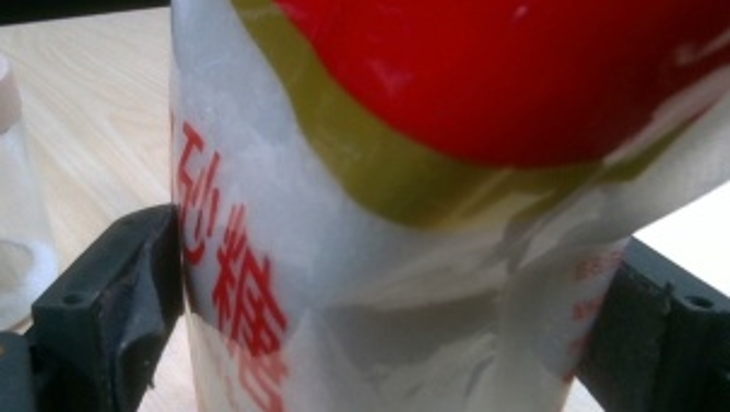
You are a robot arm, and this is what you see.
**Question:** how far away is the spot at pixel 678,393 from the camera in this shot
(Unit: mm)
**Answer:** 73 mm

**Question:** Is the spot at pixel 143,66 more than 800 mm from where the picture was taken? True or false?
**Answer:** false

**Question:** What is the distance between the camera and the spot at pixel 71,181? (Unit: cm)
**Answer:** 28.0 cm

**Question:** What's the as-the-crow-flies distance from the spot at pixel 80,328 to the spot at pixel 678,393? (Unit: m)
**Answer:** 0.077 m

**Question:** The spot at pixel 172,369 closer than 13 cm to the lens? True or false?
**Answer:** false

